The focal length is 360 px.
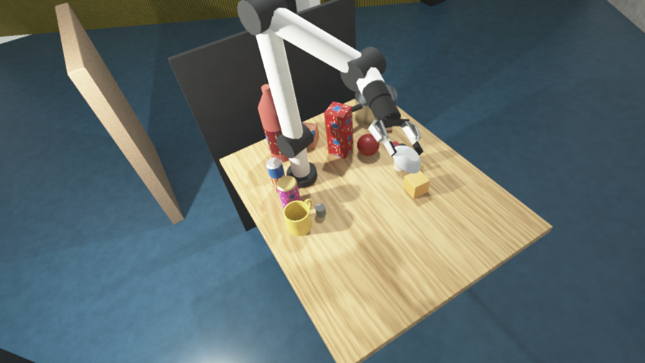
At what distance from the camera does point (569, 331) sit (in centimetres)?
157.0

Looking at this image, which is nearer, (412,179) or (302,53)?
(412,179)

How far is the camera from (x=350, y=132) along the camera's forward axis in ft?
4.38

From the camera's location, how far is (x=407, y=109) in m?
2.66

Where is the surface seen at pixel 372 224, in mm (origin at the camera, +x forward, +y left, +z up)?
(1165, -161, -138)

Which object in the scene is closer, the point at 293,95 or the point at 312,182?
the point at 293,95

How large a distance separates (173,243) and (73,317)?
0.58 m

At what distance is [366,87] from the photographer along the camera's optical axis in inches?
35.83

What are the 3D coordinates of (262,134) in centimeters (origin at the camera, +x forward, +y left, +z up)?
(168.9, 28.1, 22.0)

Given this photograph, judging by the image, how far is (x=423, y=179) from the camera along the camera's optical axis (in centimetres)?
119.1

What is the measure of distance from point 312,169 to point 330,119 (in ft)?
0.62

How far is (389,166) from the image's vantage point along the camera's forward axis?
4.349 ft

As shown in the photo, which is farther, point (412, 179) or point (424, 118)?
point (424, 118)

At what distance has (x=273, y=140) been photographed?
1.31m

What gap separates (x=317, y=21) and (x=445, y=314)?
1.41m

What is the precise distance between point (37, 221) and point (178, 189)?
35.10 inches

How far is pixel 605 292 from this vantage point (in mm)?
1664
